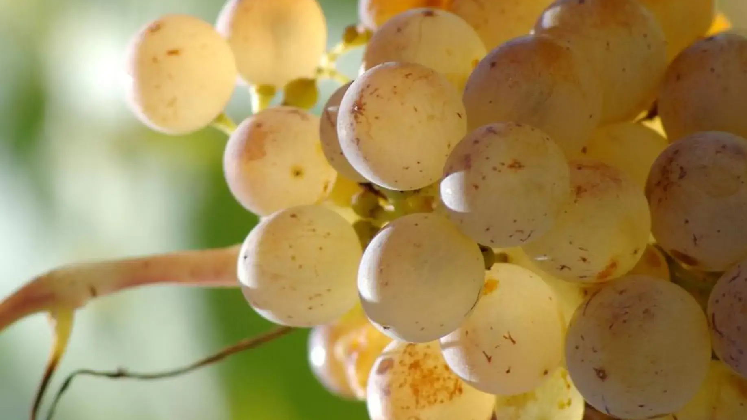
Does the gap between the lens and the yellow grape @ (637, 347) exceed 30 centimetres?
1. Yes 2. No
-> 2
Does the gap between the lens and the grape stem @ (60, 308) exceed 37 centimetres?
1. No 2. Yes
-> 1
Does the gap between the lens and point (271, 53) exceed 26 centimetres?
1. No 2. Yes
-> 1
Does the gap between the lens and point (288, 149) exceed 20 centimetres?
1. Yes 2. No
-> 2
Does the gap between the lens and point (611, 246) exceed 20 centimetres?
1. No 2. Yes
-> 1
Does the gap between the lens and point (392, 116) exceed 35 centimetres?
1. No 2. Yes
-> 1
